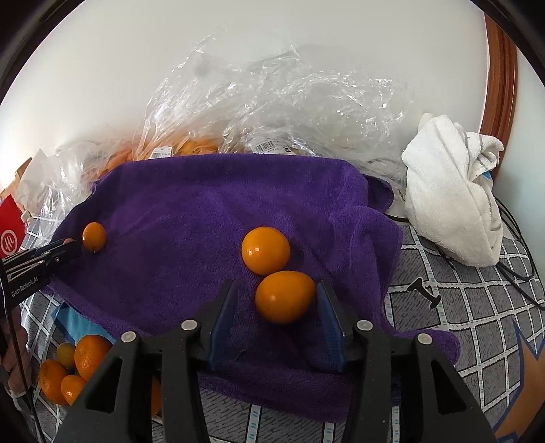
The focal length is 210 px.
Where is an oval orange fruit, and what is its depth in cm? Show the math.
Location: (284, 294)
Edges: (256, 293), (312, 301)
Apparent size = √((312 − 256)² + (301 − 293)²) = 57 px
Real size ≈ 3.2 cm
Distance = focal length × real size ÷ apparent size = 210 × 3.2 ÷ 57 = 11.8 cm
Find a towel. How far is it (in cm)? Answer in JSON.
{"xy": [176, 219], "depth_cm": 19.9}
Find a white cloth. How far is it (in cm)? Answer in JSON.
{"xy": [451, 208], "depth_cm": 13.3}
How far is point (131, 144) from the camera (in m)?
0.314
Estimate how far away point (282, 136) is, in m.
0.236
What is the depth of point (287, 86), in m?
0.250
